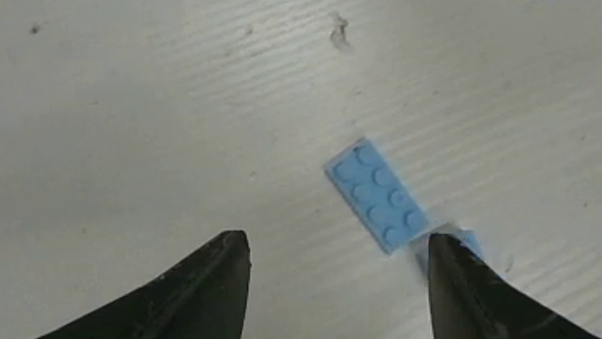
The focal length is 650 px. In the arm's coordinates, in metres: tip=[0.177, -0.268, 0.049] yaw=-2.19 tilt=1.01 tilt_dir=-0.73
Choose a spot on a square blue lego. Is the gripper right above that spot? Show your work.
Square blue lego: pixel (359, 171)
Spot straight below the gripper: (327, 247)
Gap right in the picture ≈ 0.010 m
Gap up in the picture ≈ 0.023 m
Picture right, in the arm's axes = (cos(yaw), sin(yaw)) = (cos(-2.19), sin(-2.19)) = (-0.580, -0.814)
Picture up, in the arm's axes = (-sin(yaw), cos(yaw)) = (0.814, -0.580)
Move = gap right · picture right + gap up · picture up = 0.010 · (-0.580, -0.814) + 0.023 · (0.814, -0.580) = (0.013, -0.021) m
New position = tip + move = (0.177, -0.268) + (0.013, -0.021) = (0.190, -0.289) m
Distance to move = √(0.013² + (-0.021)²) = 0.025 m
Lined up (within 0.02 m)? 0.025 ≥ 0.02, so no
